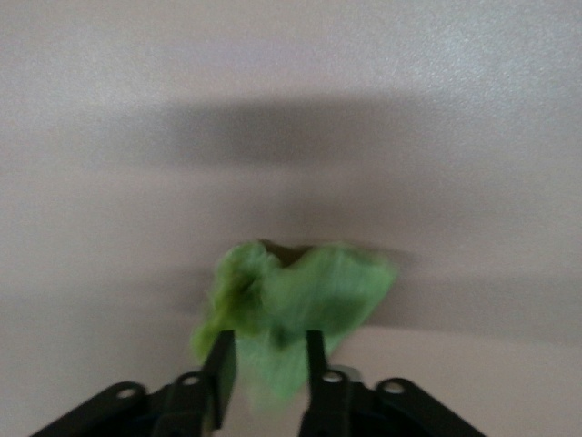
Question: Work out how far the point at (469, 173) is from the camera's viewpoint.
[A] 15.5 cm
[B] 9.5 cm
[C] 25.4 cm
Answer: A

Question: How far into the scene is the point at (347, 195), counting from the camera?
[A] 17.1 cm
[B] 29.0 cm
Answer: A

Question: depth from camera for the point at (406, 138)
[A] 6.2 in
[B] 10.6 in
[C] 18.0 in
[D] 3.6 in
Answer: A

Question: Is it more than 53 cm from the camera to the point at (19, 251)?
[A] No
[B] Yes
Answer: A

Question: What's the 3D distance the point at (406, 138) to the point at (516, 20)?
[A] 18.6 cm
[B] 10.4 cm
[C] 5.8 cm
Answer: C

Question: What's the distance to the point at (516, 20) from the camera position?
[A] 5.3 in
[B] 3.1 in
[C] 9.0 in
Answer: A

